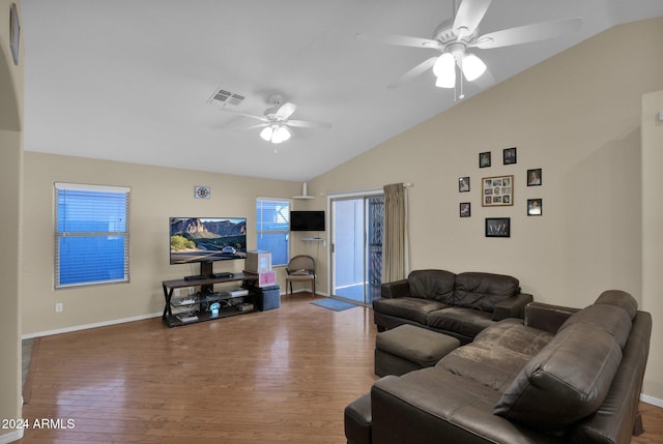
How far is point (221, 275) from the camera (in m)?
5.234
